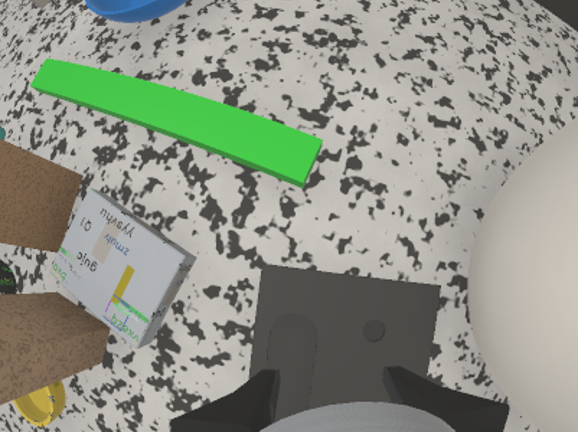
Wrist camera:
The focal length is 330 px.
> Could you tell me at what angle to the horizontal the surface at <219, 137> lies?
0 degrees
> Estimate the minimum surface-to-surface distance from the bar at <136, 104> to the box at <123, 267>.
2 inches
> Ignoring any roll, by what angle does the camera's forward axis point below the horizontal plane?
80 degrees
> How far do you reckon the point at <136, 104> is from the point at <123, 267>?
4 inches
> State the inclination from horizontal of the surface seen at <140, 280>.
0 degrees
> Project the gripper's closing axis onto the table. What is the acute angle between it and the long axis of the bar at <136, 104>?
24 degrees
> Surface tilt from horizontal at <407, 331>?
0 degrees
